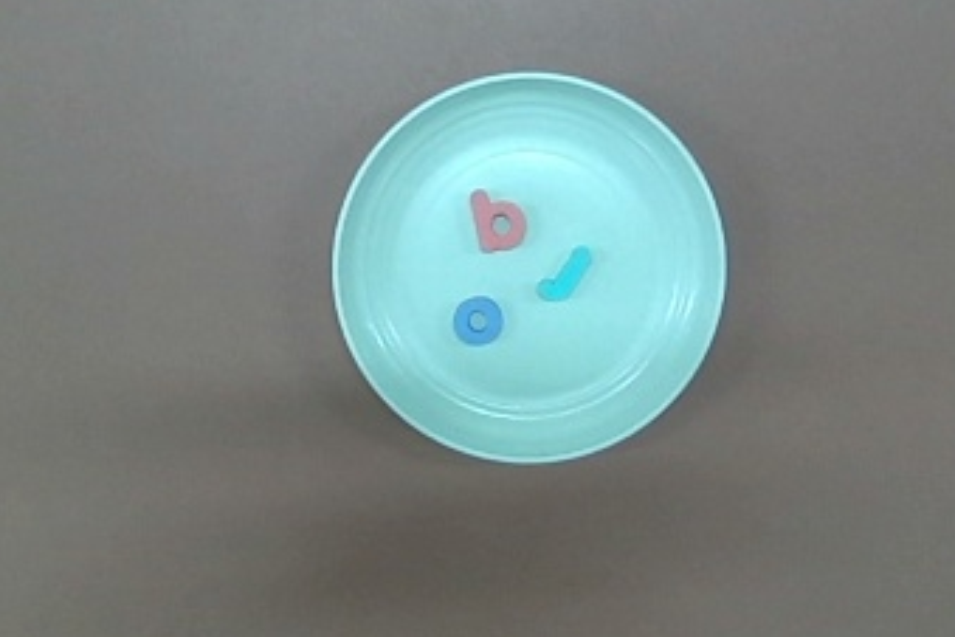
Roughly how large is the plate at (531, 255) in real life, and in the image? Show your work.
Physical size ≈ 19.6 cm
Edges: (333, 267), (725, 267)
Apparent size = 725 - 333 = 392 px
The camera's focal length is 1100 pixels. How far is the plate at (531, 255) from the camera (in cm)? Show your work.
Depth = focal length * physical size / apparent size = 1100 * 19.6 / 392 = 55.0 cm
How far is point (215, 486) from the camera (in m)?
0.587
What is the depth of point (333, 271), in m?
0.542
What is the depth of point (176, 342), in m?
0.575
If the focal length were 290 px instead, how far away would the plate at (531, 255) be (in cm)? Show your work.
Depth = focal length * physical size / apparent size = 290 * 19.6 / 392 = 14.5 cm
